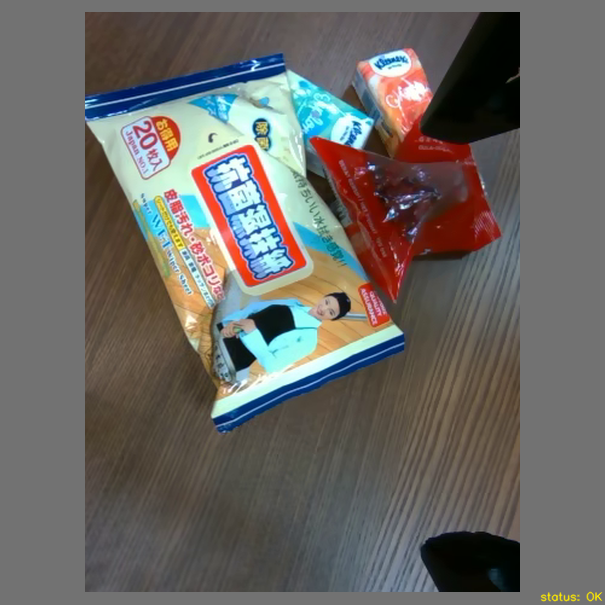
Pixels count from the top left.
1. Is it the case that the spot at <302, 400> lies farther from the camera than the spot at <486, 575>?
Yes.
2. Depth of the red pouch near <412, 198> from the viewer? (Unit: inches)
Approx. 9.8 in.
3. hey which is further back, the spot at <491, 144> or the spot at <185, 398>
The spot at <491, 144>.
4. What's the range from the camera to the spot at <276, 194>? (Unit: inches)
Approx. 10.1 in.
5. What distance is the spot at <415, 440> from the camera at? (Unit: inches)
Approx. 11.0 in.
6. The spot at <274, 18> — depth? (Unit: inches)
Approx. 13.3 in.
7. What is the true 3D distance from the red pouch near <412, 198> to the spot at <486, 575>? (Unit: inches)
Approx. 8.4 in.
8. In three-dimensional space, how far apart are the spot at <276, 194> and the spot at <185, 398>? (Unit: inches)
Approx. 5.6 in.
